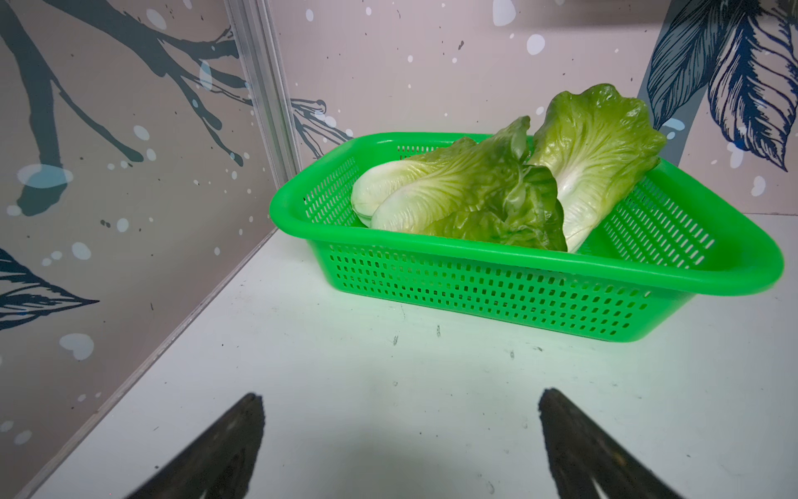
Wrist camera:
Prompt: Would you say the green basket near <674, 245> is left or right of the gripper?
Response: Right.

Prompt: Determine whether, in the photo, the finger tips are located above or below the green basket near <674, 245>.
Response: Below.

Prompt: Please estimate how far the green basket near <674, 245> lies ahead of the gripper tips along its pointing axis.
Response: Roughly 15.1cm.

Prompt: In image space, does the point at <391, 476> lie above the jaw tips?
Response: No.

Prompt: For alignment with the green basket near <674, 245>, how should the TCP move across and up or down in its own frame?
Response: Right 23.9cm, down 2.1cm.

